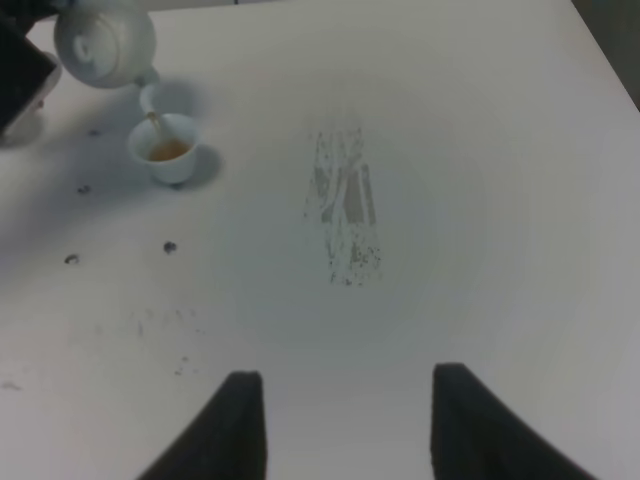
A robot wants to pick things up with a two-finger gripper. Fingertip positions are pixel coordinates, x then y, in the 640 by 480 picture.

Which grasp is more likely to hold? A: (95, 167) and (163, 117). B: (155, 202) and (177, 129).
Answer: B

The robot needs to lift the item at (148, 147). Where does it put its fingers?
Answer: [[124, 177], [217, 152]]

